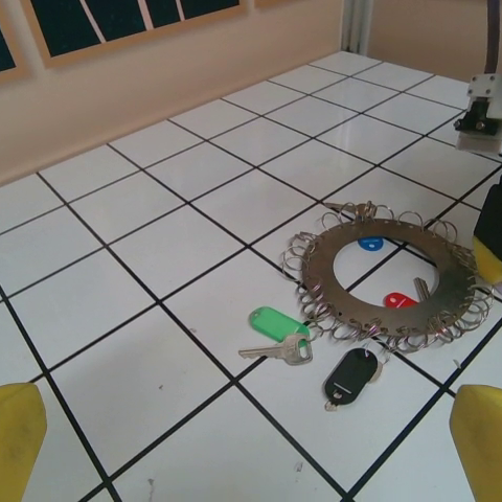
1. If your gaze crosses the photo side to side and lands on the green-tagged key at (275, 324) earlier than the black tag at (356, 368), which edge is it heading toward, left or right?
Right
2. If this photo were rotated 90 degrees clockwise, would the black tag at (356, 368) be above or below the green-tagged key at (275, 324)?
Below
